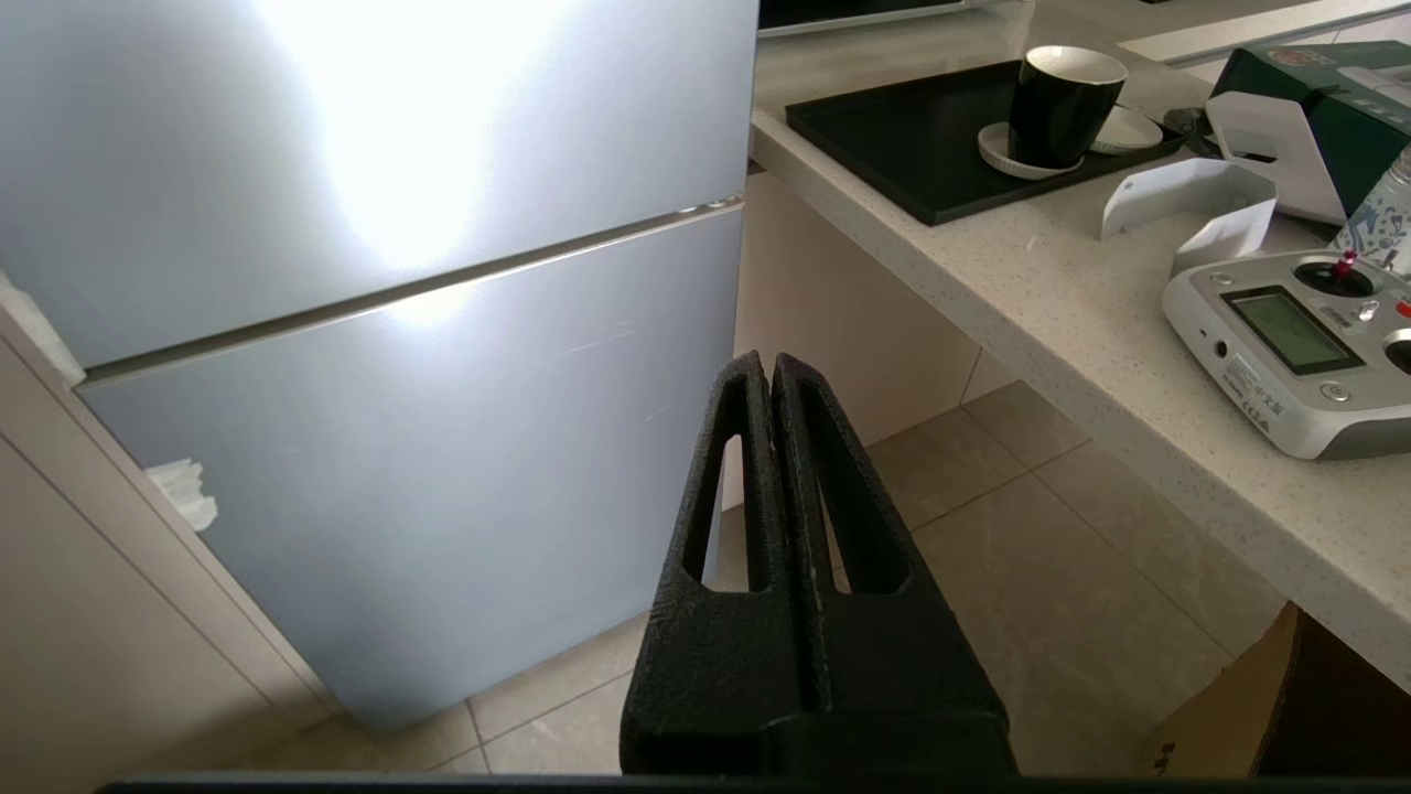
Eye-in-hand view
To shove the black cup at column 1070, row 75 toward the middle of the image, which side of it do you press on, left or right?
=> right
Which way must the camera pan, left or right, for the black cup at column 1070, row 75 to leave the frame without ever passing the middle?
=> left
